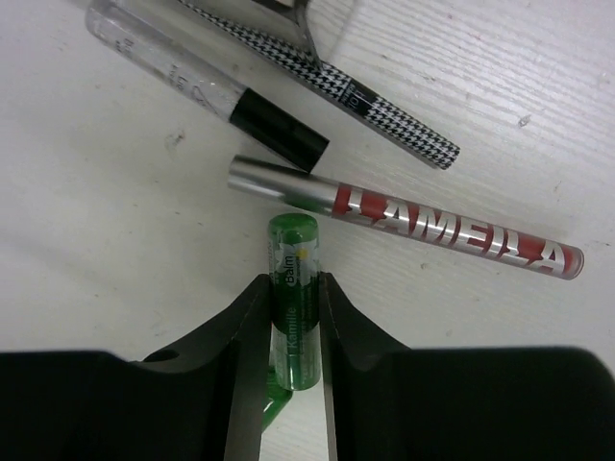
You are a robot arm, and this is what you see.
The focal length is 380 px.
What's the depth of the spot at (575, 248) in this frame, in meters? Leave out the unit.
0.143
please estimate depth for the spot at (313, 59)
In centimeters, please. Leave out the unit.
12.9
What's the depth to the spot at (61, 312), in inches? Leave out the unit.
6.8
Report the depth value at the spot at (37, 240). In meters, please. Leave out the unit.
0.163
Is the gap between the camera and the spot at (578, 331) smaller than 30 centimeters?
yes
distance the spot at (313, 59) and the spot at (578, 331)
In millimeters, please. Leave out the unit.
151
